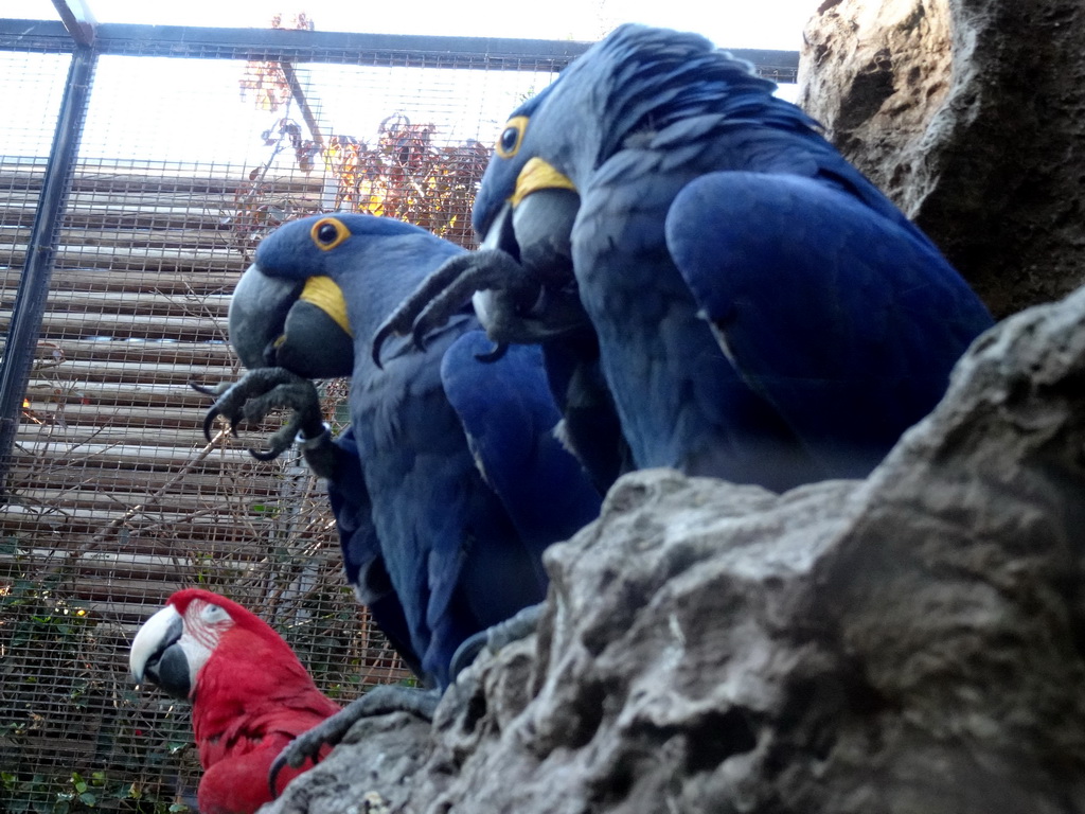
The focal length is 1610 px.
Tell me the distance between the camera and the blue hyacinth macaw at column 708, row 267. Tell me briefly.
That's 92.5 centimetres.
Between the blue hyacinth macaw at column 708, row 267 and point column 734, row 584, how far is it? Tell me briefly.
approx 30.2 centimetres
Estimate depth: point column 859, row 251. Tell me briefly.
Approximately 94.5 centimetres.
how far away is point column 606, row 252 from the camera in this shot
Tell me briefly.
The depth is 99.3 centimetres.
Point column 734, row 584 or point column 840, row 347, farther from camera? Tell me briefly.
It would be point column 840, row 347.
